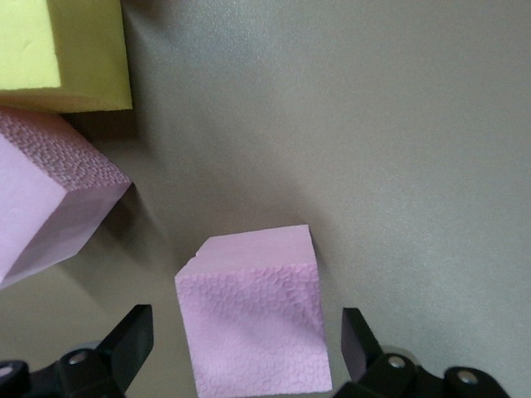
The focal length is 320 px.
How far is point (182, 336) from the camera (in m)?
0.206
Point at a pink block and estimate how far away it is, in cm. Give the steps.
Pixel: (250, 296)
Endpoints: (184, 323), (321, 307)
Apparent span = sqrt((321 - 184)^2 + (323 - 307)^2) = 138 px
Physical span: about 5.6 cm
Distance = focal length * physical span / apparent span = 320 * 5.6 / 138 = 13.0 cm
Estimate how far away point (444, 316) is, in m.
0.192
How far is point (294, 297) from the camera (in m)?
0.127
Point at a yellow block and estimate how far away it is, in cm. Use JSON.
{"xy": [63, 58], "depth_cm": 13.1}
